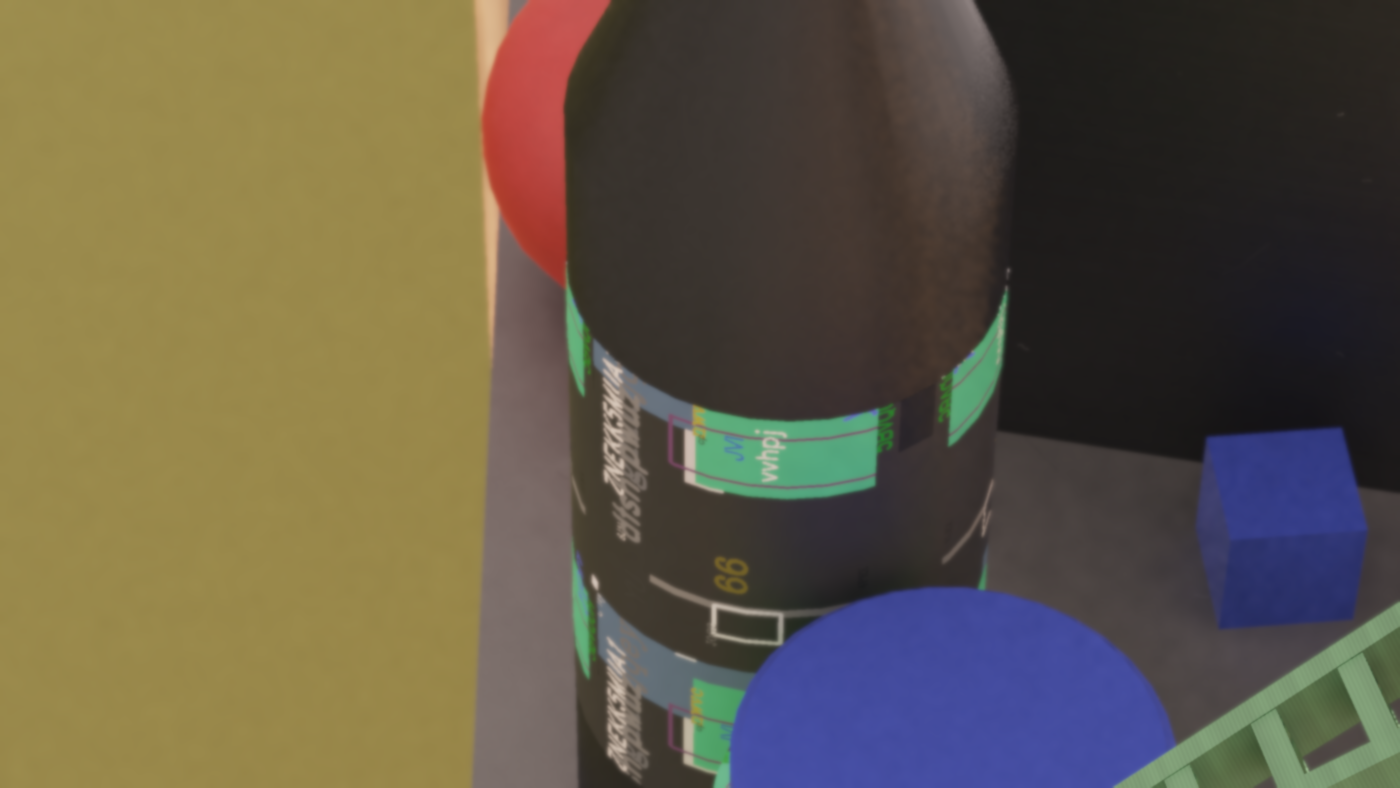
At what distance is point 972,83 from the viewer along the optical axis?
0.781 meters

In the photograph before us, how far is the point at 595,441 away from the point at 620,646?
49 mm

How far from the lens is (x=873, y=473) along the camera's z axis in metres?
0.815

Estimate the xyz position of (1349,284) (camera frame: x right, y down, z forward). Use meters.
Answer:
(0.128, -0.022, 0.951)

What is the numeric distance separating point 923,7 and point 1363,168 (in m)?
0.185

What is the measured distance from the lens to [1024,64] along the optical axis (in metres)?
0.926

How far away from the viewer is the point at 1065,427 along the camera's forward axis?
99.8 cm

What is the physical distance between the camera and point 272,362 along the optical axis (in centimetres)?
208.2

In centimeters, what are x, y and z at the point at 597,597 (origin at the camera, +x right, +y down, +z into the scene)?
(-1.8, 3.7, 86.4)

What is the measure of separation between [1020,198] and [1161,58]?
0.050 meters

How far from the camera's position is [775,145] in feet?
2.515

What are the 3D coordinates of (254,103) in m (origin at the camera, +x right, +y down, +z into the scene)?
(-0.203, -0.132, 2.192)

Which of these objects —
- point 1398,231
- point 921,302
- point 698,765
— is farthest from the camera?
point 1398,231

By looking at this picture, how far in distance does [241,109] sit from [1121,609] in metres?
1.265

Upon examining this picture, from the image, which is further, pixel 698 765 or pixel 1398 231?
pixel 1398 231

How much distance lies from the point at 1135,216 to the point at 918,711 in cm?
17.1

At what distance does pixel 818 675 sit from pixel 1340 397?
7.80 inches

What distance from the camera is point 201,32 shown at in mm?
2224

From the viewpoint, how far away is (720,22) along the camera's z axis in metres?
0.761

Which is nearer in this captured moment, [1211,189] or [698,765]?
[698,765]

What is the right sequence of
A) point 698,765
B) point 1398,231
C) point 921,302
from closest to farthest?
1. point 921,302
2. point 698,765
3. point 1398,231

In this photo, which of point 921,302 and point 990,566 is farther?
point 990,566

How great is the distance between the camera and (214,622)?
1.982 meters
